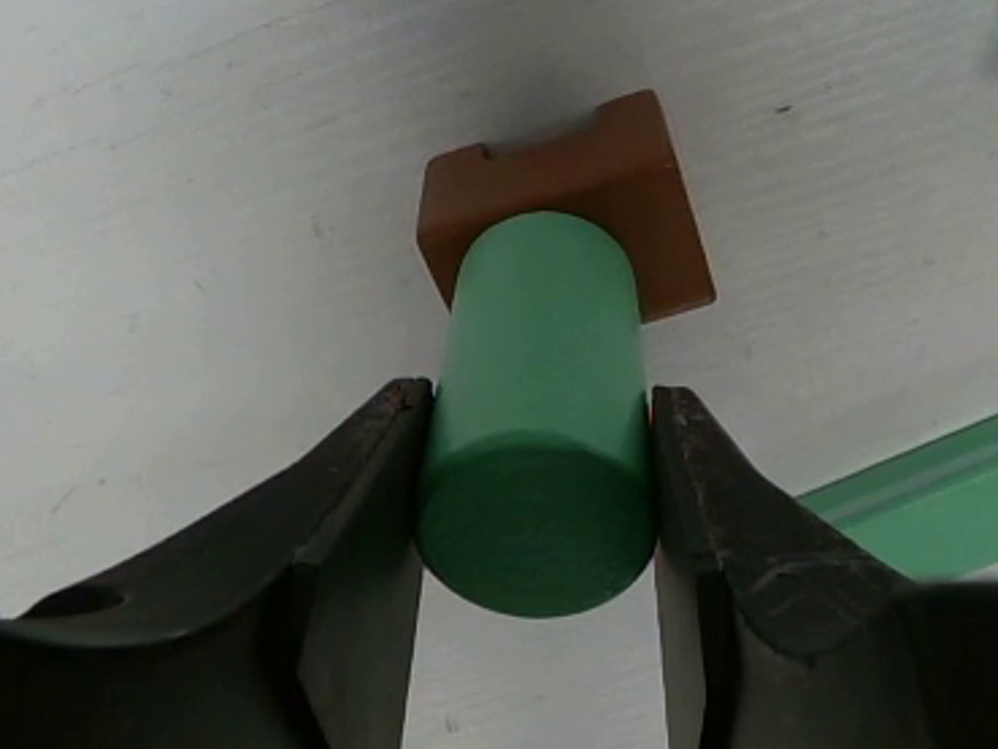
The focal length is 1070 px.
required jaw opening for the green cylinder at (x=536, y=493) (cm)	2.7
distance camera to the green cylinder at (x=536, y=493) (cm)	12.4
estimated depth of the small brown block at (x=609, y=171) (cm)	17.0
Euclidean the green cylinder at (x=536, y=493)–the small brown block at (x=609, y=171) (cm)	6.3
